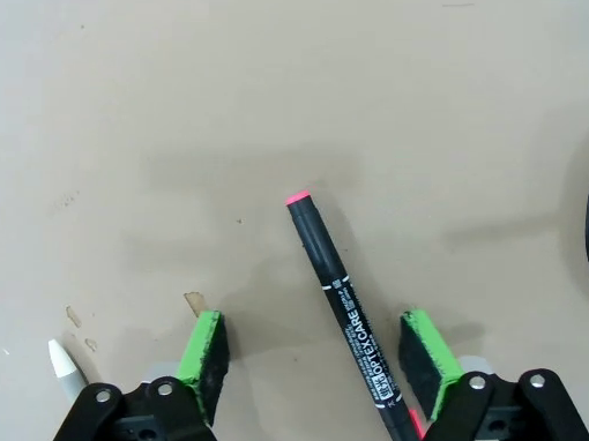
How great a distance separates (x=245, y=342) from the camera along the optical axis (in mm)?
155

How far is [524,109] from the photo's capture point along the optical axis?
0.139m

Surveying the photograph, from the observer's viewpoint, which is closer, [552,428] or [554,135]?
[552,428]

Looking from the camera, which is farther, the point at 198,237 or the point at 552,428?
the point at 198,237

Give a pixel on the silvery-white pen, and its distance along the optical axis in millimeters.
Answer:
[62,363], 155 millimeters

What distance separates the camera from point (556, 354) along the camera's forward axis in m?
0.147

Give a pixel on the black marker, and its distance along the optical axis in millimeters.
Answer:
(334, 282), 142 millimeters

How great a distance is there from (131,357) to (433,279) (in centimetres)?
12.5

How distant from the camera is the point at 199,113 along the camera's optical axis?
147 millimetres

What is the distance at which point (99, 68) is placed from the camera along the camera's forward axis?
14.8cm

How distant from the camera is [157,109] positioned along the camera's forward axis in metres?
0.148

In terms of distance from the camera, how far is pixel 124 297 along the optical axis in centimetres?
15.7

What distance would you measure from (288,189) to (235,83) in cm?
4.3

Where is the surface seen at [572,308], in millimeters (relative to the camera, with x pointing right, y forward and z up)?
(115, 145, -37)

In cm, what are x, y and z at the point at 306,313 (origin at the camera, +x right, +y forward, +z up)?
(0.4, 15.2, -3.4)

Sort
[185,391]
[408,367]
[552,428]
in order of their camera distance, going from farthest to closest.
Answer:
[408,367] → [185,391] → [552,428]

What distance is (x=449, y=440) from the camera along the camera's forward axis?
81mm

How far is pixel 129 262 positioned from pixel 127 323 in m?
0.026

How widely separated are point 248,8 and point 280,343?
127mm
